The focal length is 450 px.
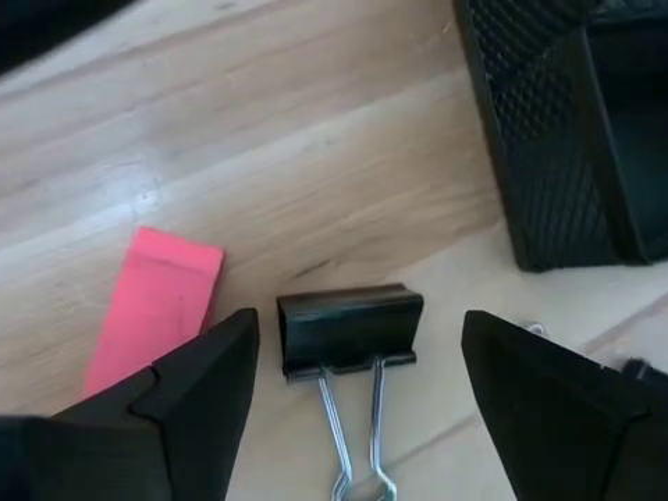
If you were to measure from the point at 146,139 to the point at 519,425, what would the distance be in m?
0.099

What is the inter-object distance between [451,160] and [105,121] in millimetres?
87

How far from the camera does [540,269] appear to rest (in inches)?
4.67

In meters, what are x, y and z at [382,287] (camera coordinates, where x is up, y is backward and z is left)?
(-0.009, -0.115, -0.012)

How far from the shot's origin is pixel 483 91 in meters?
0.123

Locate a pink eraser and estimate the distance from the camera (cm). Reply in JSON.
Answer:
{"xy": [159, 306], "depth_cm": 10.1}

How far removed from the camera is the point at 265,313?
10.9cm

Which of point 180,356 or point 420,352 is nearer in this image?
point 180,356

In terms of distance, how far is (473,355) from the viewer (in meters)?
0.100

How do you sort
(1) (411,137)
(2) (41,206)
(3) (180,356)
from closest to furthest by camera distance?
(3) (180,356)
(2) (41,206)
(1) (411,137)

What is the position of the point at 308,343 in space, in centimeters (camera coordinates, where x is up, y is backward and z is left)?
(-2.1, -10.3, 0.6)

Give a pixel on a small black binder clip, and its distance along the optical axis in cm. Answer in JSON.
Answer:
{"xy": [348, 323], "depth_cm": 10.3}

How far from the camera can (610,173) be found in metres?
0.093

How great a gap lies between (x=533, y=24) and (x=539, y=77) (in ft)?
0.039

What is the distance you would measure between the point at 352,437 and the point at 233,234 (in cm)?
5.9

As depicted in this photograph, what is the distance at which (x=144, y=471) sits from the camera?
0.173 feet

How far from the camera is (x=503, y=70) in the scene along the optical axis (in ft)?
0.380

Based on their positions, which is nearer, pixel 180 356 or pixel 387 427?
pixel 180 356

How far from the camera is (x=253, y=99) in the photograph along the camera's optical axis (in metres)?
0.111
